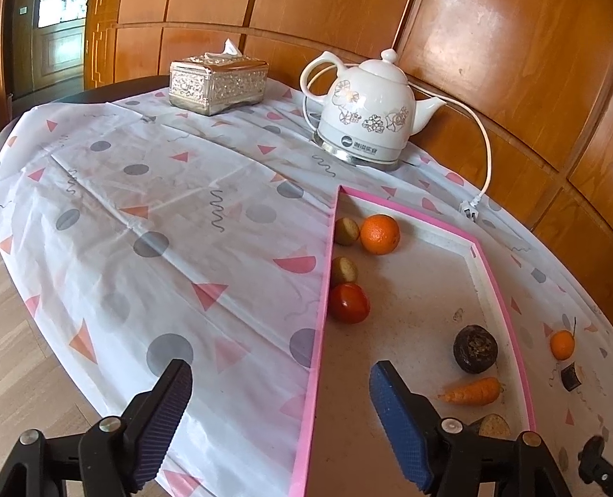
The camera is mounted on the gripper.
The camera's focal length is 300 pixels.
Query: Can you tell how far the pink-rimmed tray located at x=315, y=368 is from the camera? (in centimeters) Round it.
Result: 15 cm
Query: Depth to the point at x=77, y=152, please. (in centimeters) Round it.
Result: 30 cm
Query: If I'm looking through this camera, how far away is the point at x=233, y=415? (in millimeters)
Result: 147 mm
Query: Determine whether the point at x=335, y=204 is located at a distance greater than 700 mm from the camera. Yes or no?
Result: no
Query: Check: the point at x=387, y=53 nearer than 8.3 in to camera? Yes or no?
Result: no
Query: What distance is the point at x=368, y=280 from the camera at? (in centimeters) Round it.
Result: 26 cm
